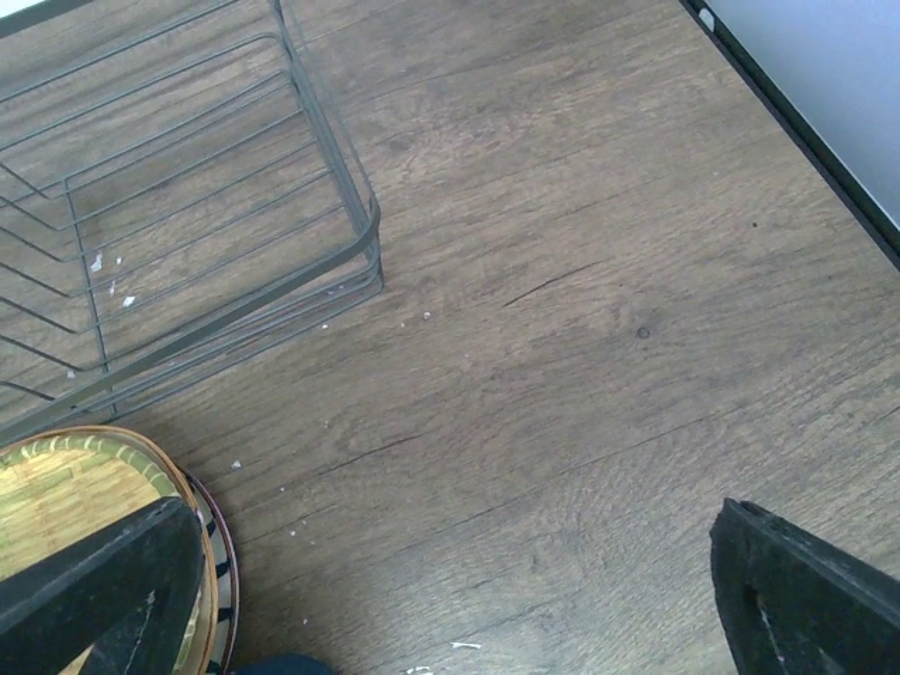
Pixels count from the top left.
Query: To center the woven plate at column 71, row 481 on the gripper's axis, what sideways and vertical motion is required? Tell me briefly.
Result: The gripper should go 0.225 meters left and 0.140 meters down.
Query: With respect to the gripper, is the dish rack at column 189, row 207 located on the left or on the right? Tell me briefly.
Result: left
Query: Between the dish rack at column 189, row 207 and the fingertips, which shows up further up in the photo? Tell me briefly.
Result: The dish rack at column 189, row 207 is further up in the photo.
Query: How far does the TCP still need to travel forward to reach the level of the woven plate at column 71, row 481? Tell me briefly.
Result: Approx. 0.178 meters.
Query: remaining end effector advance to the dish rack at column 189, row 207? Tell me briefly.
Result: About 0.345 meters, forward only.
